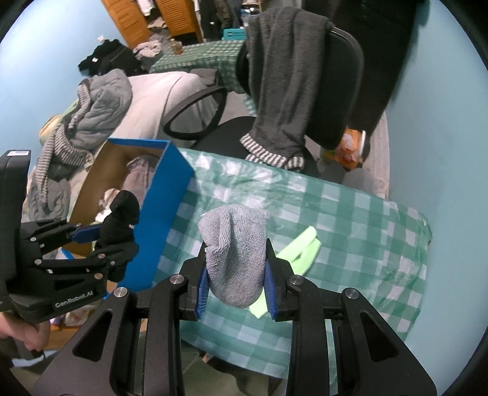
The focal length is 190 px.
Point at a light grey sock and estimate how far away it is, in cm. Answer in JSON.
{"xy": [235, 253], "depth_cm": 9.5}
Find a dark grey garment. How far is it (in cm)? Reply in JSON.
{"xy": [280, 91], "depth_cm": 51.1}
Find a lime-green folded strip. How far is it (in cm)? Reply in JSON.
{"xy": [301, 247], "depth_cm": 29.7}
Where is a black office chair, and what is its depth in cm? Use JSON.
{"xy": [335, 91], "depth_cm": 37.0}
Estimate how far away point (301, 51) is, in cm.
36.6
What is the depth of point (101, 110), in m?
0.841
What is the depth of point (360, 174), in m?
0.647
